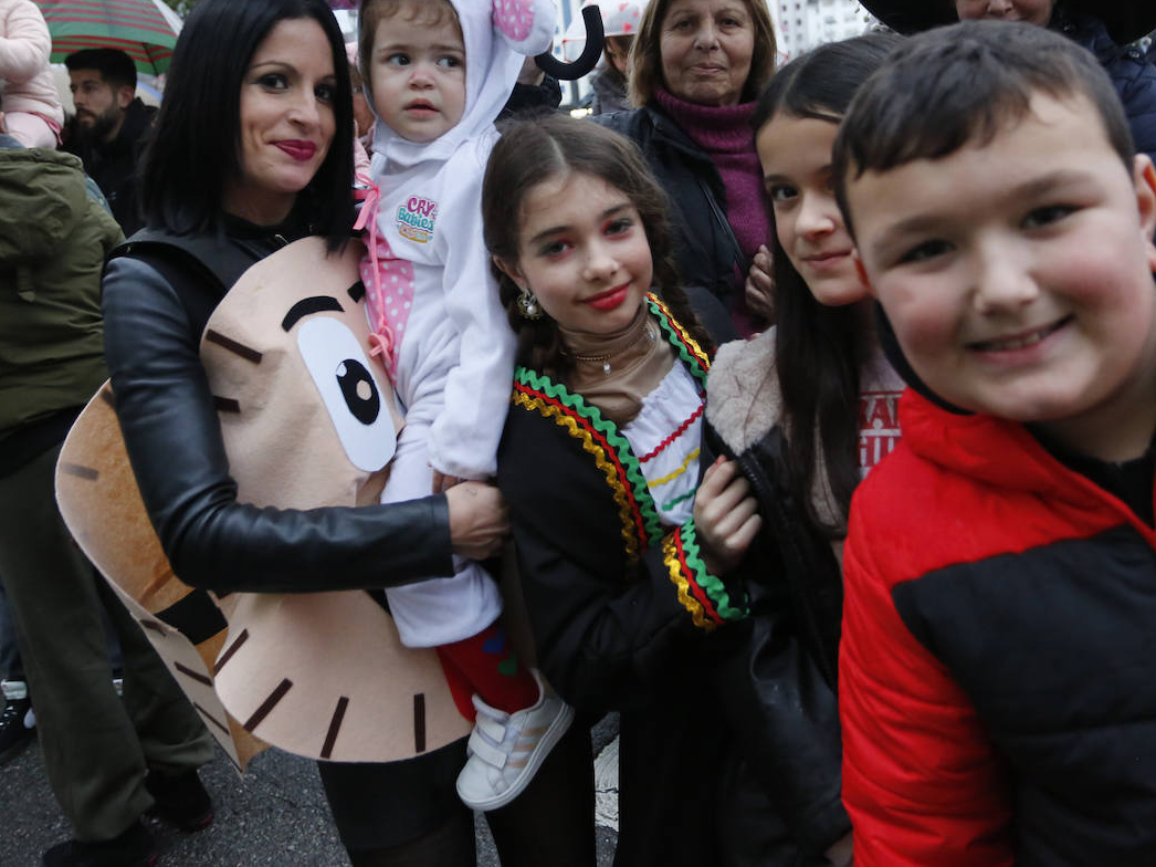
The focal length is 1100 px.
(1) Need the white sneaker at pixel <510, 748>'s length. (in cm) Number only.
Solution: 15.6
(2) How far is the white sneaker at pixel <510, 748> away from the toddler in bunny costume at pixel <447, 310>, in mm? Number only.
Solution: 488
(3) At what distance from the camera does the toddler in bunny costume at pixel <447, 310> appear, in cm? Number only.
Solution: 127.4
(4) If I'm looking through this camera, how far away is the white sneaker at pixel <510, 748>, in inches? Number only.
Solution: 47.1
